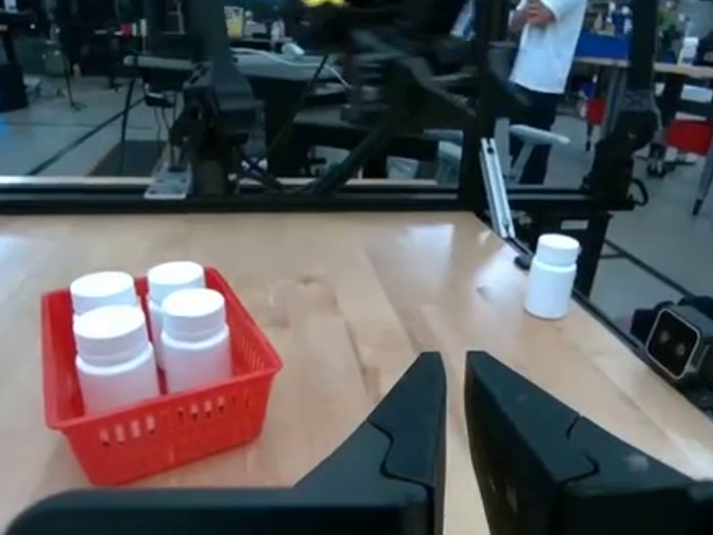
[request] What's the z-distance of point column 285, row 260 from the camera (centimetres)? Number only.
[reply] 57.7
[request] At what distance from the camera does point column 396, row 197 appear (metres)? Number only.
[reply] 0.759
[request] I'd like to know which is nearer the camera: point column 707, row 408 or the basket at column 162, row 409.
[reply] basket at column 162, row 409
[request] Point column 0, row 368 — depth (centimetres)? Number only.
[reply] 37.9
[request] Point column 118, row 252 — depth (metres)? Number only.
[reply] 0.574
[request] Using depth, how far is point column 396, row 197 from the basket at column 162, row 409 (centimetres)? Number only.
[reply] 53.4
